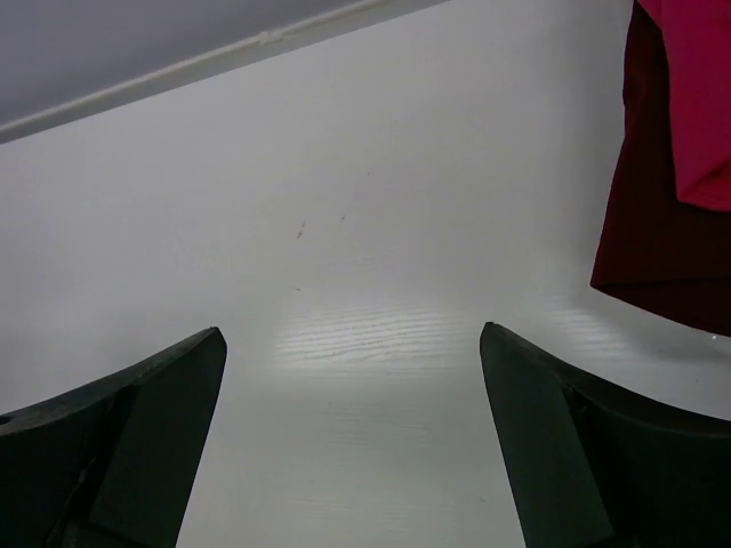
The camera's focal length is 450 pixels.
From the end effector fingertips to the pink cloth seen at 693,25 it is 20 centimetres.
